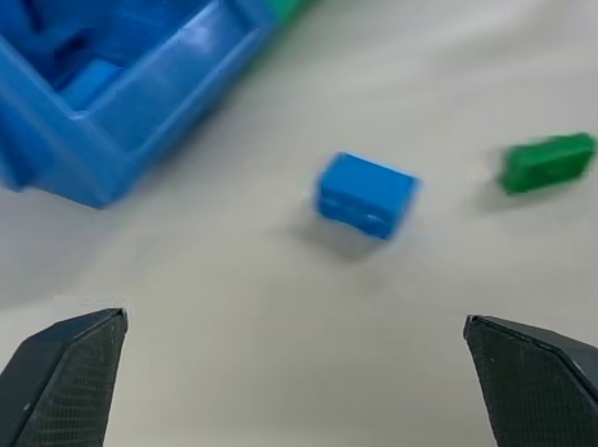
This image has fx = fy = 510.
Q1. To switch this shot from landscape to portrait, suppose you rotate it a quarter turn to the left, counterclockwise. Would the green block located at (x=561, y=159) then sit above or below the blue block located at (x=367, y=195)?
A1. Above.

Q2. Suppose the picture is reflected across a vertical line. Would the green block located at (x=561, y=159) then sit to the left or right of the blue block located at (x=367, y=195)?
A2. Left.

